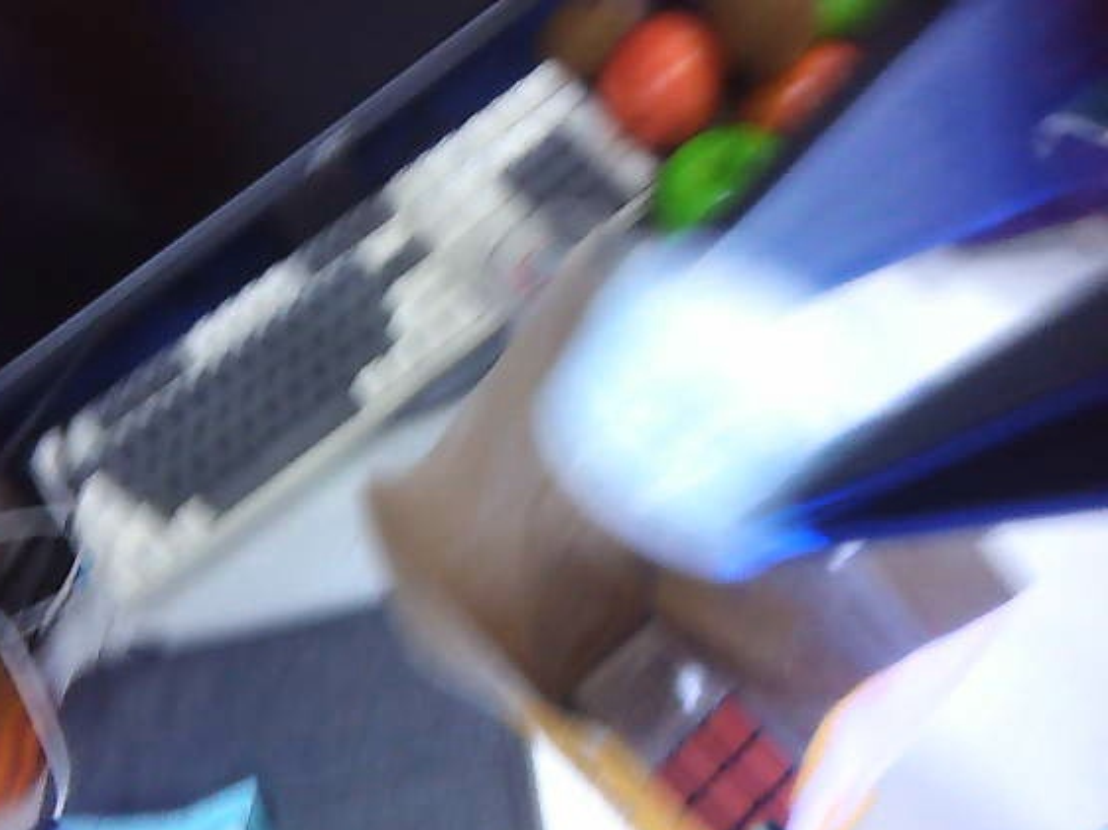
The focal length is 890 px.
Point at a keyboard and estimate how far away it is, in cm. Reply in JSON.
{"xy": [316, 353], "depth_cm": 58.7}
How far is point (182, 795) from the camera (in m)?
0.498
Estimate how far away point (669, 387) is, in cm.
12.4
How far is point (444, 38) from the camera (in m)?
0.473
